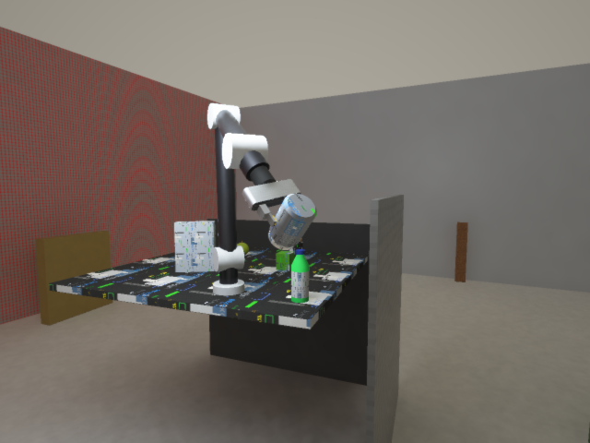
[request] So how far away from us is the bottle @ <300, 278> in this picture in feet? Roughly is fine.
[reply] 4 feet
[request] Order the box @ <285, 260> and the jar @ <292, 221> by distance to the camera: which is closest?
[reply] the jar
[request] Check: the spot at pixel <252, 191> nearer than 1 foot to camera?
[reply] nope
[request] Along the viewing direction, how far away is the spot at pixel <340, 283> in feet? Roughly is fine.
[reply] 4 feet
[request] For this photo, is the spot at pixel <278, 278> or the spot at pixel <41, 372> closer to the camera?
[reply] the spot at pixel <278, 278>
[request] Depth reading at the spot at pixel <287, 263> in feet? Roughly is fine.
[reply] 5 feet
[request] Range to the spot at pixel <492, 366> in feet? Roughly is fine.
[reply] 7 feet
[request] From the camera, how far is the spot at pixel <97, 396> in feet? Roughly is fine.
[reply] 6 feet
